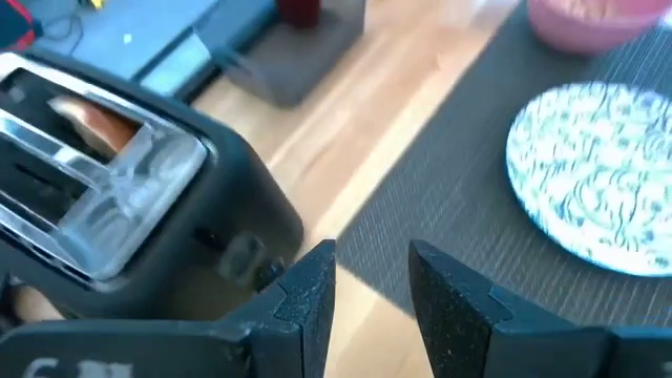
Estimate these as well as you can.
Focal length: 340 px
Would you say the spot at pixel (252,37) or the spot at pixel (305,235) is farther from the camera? Looks like the spot at pixel (252,37).
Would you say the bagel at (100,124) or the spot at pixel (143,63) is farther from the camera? Looks like the spot at pixel (143,63).
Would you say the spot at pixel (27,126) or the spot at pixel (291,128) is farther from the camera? Looks like the spot at pixel (291,128).
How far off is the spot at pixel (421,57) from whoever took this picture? Looks like 44.3 cm.
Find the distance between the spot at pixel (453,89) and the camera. Around 41.6 cm.
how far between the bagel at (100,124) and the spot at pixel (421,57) They're about 37.5 cm apart.
